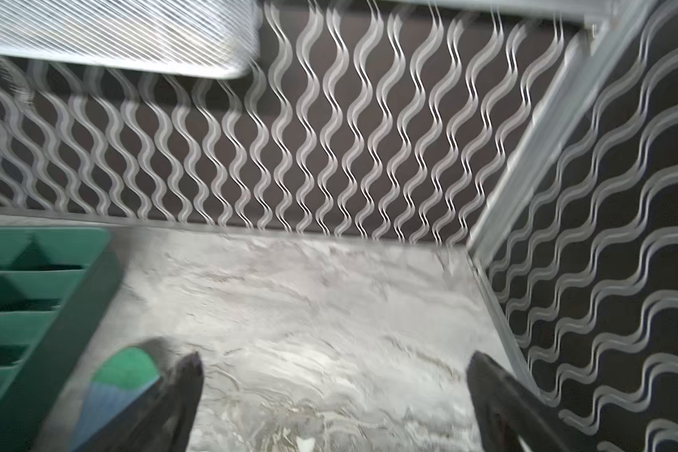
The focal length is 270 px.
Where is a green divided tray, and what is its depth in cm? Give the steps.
Pixel: (39, 277)
Opposite edges: (41, 227), (41, 422)
Size in the image = 422 − 227 = 195 px
True size ≈ 24.4 cm
Depth = focal length × true size ÷ size in the image = 270 × 24.4 ÷ 195 = 33.8 cm
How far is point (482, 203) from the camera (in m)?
0.53
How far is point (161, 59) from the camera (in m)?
0.27
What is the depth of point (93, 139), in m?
0.48
